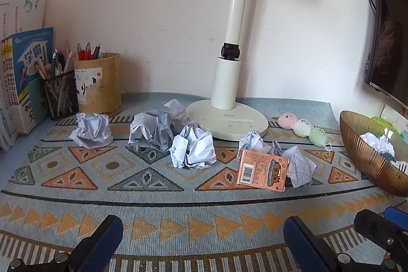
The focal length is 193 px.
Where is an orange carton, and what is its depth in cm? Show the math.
Location: (262, 170)
Endpoints: (259, 188), (265, 153)
Span in pixels = √((265 − 259)² + (188 − 153)²) = 36 px
Actual span ≈ 4.0 cm
Distance = focal length × actual span ÷ span in pixels = 193 × 4.0 ÷ 36 = 21.4 cm
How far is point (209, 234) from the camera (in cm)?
16.7
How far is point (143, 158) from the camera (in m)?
0.247
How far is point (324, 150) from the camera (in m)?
0.317
